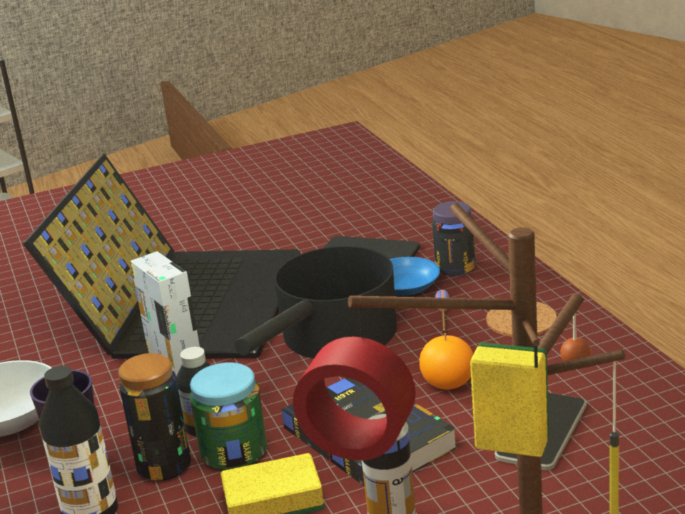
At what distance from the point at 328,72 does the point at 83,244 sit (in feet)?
11.630

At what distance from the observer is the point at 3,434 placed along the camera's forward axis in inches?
60.23

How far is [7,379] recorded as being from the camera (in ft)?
5.398

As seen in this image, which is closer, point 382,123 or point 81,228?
point 81,228

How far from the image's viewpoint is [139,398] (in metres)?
1.381

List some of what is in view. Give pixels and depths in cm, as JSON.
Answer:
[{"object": "pot", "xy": [327, 315], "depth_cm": 162.1}, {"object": "bottle", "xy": [75, 447], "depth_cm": 132.4}]

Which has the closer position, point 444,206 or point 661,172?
point 444,206

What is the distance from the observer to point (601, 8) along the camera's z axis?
5545 mm

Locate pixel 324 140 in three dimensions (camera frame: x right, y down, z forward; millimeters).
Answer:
(-37, -238, 2439)

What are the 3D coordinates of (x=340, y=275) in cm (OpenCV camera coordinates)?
(-0.3, 2.8, 177.8)

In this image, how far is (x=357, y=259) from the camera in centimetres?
175.9

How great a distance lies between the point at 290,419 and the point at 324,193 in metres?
0.769

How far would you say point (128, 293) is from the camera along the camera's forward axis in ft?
5.961

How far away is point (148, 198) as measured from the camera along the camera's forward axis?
2254mm

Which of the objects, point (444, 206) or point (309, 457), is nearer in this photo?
point (309, 457)

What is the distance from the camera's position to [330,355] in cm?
104.8

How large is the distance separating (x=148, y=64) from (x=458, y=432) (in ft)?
11.287

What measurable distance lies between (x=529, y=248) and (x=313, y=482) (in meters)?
0.438
